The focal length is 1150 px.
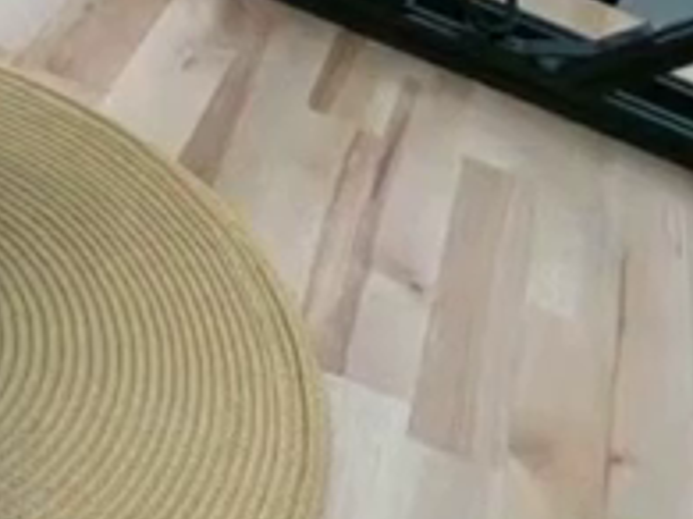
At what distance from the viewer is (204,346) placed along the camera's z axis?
457 millimetres

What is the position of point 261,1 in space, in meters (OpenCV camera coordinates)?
(-0.046, -0.143, 0.678)

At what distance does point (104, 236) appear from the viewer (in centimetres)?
48.7

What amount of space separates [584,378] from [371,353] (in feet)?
0.339

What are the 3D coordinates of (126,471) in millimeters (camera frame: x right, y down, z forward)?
(-76, 74, 400)

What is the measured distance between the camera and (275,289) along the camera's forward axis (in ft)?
1.624

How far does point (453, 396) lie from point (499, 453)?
0.033m

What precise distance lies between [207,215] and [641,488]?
223 millimetres

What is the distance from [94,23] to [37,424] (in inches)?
10.59

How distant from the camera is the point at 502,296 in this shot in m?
0.543

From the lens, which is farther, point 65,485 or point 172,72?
point 172,72

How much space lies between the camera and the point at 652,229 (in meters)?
0.629

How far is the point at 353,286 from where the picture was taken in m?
0.515

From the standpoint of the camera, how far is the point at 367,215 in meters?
0.559

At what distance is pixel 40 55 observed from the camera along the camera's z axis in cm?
57.2

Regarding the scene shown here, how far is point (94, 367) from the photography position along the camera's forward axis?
16.97 inches

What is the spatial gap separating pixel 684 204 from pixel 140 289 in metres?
0.338

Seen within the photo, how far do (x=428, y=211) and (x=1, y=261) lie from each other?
8.32 inches

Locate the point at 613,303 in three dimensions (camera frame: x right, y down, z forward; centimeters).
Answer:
(13.3, 2.3, 56.6)
